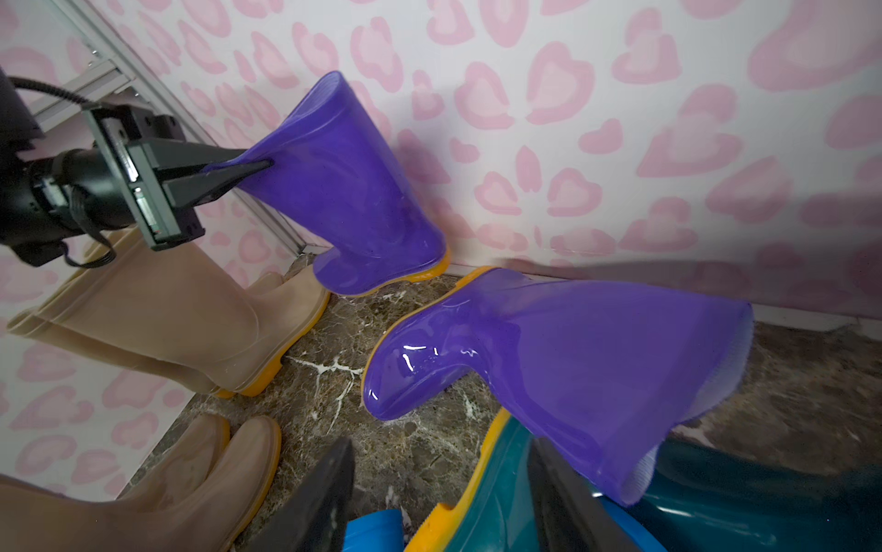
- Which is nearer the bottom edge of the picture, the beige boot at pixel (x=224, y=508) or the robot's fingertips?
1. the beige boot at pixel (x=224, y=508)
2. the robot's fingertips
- 1. the beige boot at pixel (x=224, y=508)
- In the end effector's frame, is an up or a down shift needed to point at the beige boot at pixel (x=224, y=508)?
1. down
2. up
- 1. down
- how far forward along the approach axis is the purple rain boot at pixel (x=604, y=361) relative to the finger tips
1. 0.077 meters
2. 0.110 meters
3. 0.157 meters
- 2. 0.110 meters
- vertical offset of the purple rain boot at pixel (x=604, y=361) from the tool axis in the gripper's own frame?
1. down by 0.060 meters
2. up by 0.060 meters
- 1. down by 0.060 meters
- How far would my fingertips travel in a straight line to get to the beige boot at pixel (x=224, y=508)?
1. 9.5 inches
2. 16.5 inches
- 2. 16.5 inches
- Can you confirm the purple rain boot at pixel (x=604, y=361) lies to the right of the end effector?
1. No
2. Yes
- 2. Yes
